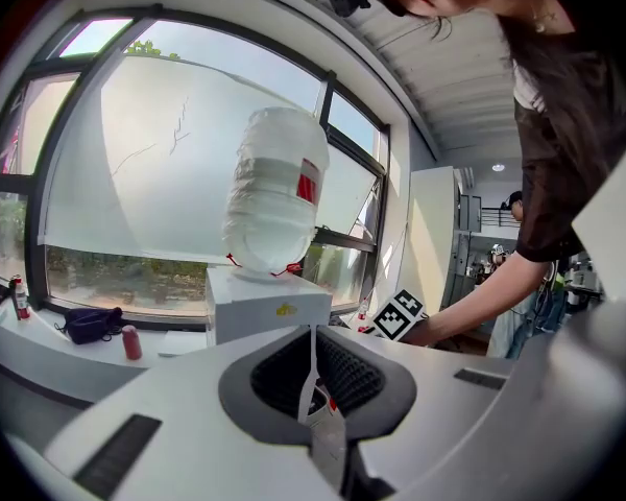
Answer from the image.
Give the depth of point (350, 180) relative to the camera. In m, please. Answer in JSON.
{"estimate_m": 1.31}

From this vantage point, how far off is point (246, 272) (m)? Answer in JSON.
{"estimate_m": 0.38}

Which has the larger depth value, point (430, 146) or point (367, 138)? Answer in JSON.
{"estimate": "point (430, 146)"}

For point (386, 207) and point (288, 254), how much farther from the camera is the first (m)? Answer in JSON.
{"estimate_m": 1.14}

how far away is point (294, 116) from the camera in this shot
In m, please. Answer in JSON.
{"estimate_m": 0.34}

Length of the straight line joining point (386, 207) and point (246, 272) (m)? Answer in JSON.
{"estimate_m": 1.57}

